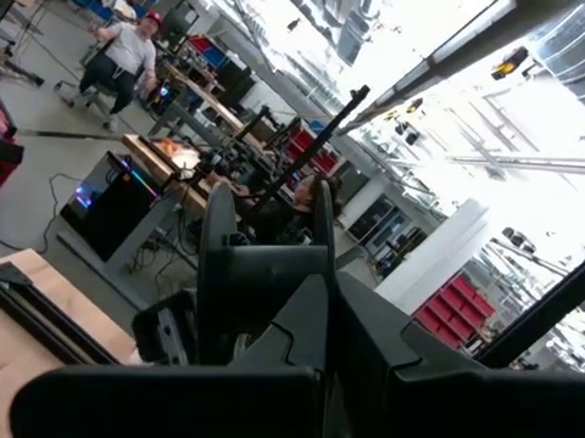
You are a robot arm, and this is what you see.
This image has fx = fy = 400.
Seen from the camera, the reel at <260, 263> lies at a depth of 12 centimetres.
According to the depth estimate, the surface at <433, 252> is 446 centimetres from the camera.
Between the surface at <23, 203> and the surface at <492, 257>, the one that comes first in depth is the surface at <23, 203>.
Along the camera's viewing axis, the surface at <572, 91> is 234 centimetres out.
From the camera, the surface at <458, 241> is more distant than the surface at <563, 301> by 379 centimetres.
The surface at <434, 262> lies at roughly 447 centimetres from the camera.
